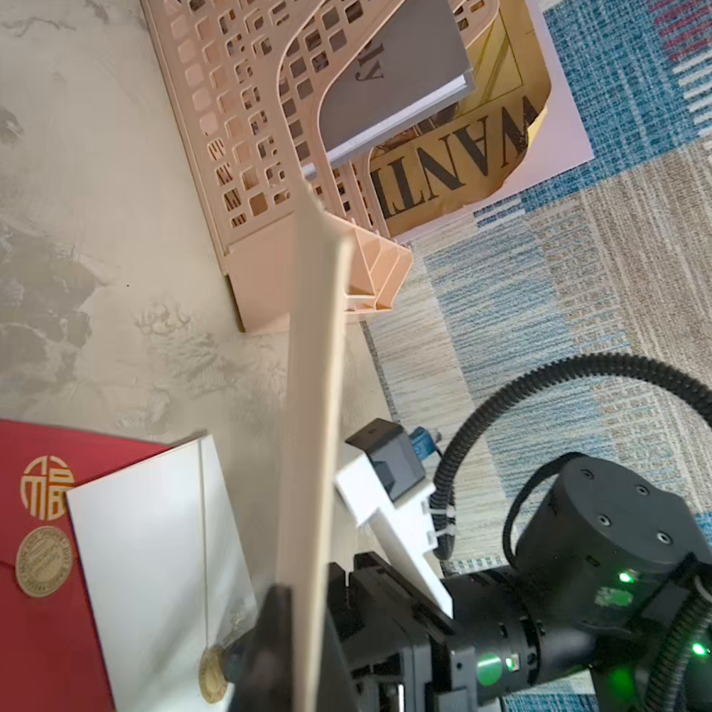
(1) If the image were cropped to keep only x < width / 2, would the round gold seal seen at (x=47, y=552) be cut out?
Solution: no
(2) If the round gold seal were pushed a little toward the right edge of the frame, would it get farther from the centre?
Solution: no
